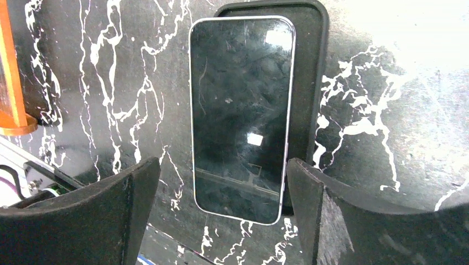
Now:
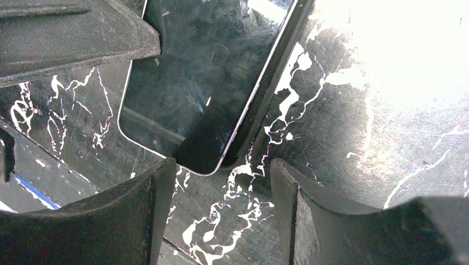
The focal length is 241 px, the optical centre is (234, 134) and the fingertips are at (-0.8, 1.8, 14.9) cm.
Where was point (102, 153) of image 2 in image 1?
[179, 214]
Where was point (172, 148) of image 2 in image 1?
[241, 210]
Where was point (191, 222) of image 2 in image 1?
[261, 262]
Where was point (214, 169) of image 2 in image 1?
[277, 218]
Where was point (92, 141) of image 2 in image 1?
[170, 205]
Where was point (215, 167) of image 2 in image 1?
[277, 215]
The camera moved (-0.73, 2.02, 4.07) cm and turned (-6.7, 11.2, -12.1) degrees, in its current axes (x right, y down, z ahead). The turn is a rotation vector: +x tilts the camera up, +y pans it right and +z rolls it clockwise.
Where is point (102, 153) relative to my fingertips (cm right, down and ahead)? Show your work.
In image 1: (179, 214)
Lens distortion: small
Without the rotation = (179, 214) rotated by (6.7, -11.2, 12.1) degrees = (115, 170)
Disparity in y = 170 − 153 = 17 px
Pixels from centre = 170 − 134 = 36 px
Depth = (focal length × move down − pixels from centre × move ahead) / disparity = (241 × 2.02 − 36 × 4.07) / 17 = (486.82 − 146.52) / 17 = 340.3 / 17 = 20.0 cm
Right of the camera = (x − centre x) × depth / focal length = (102 − 234) × 20.0 / 241 = -11.0 cm
Down from the camera = (y − centre y) × depth / focal length = (153 − 134) × 20.0 / 241 = 1.6 cm
From the fingertips = (right, down, depth) − fingertips = (-11.0, 1.6, 20.0) − (-0.8, 1.8, 14.9) = (-10.2, -0.2, 5.1) cm
Would the fingertips close on that exact spot? no
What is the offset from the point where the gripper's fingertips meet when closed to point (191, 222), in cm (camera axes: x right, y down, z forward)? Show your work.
In image 1: (261, 262)
Lens distortion: small
Without the rotation = (261, 262) rotated by (6.7, -11.2, 12.1) degrees = (190, 227)
Disparity in y = 227 − 222 = 5 px, too small to triangulate
Estimated depth ≈ 19.7 cm
Right of the camera = (x − centre x) × depth / focal length = (191 − 234) × 19.7 / 241 = -3.5 cm
Down from the camera = (y − centre y) × depth / focal length = (222 − 134) × 19.7 / 241 = 7.2 cm
From the fingertips = (right, down, depth) − fingertips = (-3.5, 7.2, 19.7) − (-0.8, 1.8, 14.9) = (-2.7, 5.4, 4.8) cm
Would the fingertips close on that exact spot? no
